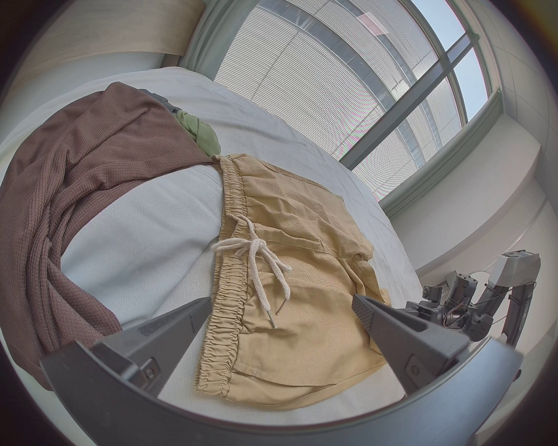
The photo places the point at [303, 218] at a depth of 280 mm.
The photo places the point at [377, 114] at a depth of 990 mm.
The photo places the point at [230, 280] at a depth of 147 mm.
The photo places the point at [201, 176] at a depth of 178 mm.
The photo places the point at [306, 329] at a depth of 166 mm.
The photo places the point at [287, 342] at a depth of 142 mm.
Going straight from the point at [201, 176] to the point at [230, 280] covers 135 mm.
